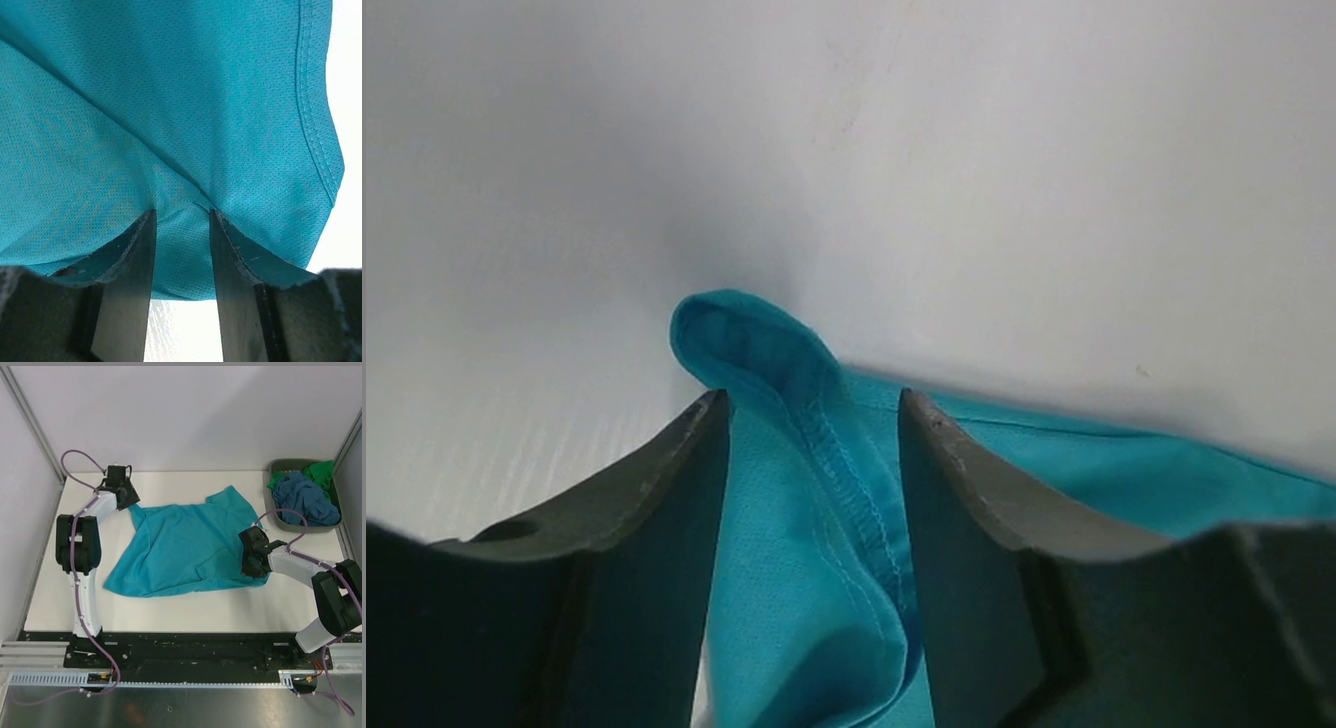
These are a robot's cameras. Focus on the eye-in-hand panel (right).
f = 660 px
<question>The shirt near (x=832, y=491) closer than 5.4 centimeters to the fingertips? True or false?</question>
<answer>True.</answer>
